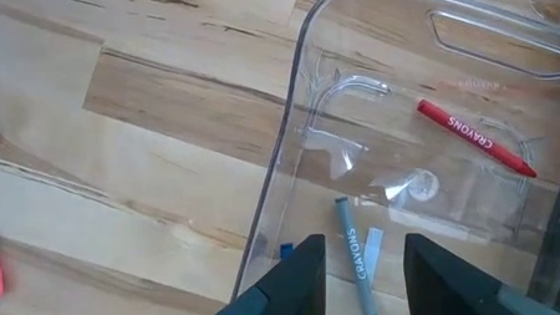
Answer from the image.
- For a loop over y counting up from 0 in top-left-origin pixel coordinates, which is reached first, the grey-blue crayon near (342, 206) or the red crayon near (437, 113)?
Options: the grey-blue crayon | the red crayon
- the red crayon
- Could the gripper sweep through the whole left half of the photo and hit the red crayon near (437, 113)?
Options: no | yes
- no
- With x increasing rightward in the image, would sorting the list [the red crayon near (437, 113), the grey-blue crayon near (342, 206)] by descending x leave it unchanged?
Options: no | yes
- yes
